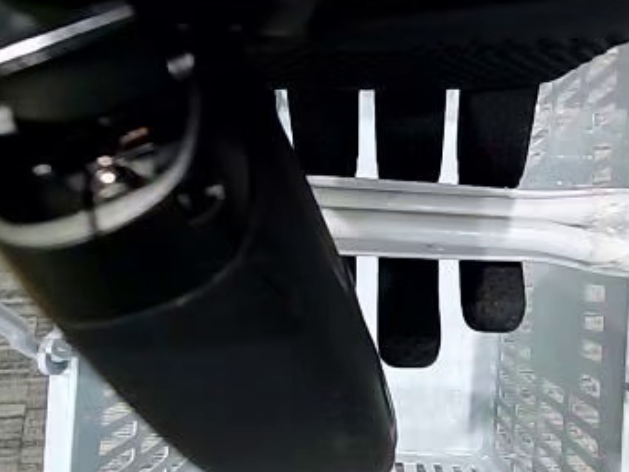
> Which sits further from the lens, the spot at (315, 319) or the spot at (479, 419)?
The spot at (479, 419)
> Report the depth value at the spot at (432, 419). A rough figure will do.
473 mm
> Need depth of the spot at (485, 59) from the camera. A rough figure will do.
67 mm
